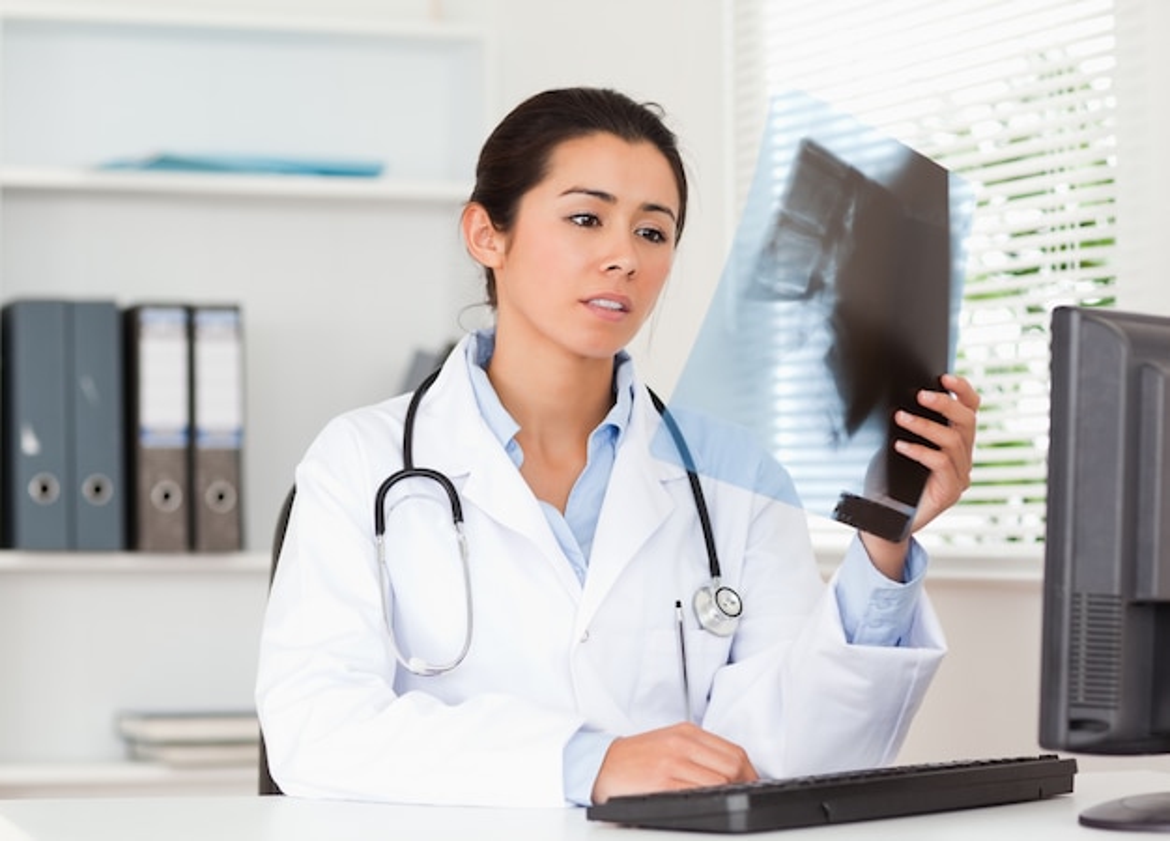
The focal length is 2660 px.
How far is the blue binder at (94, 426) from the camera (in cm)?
312.0
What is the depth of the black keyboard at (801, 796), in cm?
188.2
